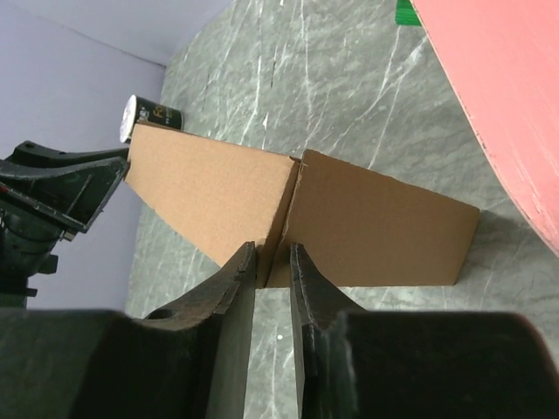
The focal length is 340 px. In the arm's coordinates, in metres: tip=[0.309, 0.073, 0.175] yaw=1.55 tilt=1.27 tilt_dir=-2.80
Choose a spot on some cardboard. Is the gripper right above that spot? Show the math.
Cardboard: pixel (373, 230)
Spot straight below the gripper: (273, 250)
Error right in the picture ≈ 0.012 m
Error up in the picture ≈ 0.013 m
Picture right, in the arm's axes = (cos(yaw), sin(yaw)) = (cos(1.55), sin(1.55)) = (0.021, 1.000)
Picture up, in the arm's axes = (-sin(yaw), cos(yaw)) = (-1.000, 0.021)
Move = error right × picture right + error up × picture up = 0.012 × (0.021, 1.000) + 0.013 × (-1.000, 0.021) = (-0.013, 0.012) m
Target = tip + move = (0.309, 0.073) + (-0.013, 0.012) = (0.296, 0.085) m
Distance to move = √((-0.013)² + 0.012²) = 0.018 m
Lined up (within 0.02 m)? 0.018 < 0.02, so yes
